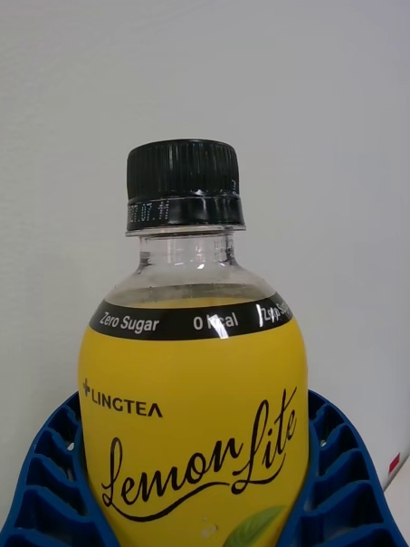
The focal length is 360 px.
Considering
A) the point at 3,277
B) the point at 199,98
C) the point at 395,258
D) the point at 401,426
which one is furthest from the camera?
the point at 401,426

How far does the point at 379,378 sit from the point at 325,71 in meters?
0.36

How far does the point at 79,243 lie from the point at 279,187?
0.552ft

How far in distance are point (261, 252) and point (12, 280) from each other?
0.18m

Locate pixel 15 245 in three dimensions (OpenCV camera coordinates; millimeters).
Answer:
(-103, -15, 192)

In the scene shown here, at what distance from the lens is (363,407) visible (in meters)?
0.44

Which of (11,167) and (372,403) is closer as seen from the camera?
(11,167)

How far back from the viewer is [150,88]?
8.93 inches

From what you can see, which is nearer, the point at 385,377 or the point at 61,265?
the point at 61,265

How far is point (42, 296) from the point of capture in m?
0.20

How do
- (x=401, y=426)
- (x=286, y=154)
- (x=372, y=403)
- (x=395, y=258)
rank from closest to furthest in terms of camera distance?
(x=286, y=154) < (x=395, y=258) < (x=372, y=403) < (x=401, y=426)

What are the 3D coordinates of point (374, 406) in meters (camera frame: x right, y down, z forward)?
(0.218, 0.171, 0.458)

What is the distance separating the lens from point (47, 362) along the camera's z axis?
0.20 m

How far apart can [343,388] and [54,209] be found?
361mm

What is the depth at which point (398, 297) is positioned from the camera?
16.92 inches

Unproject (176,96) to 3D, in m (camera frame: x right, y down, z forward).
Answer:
(-0.019, -0.119, 0.237)

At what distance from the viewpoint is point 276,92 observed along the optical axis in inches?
11.21

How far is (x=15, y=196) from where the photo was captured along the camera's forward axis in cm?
19.3

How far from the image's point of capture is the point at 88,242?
0.715ft

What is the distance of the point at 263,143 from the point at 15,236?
194mm

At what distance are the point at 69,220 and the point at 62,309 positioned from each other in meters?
0.05

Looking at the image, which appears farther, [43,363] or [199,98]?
[199,98]

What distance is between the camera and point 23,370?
0.641ft
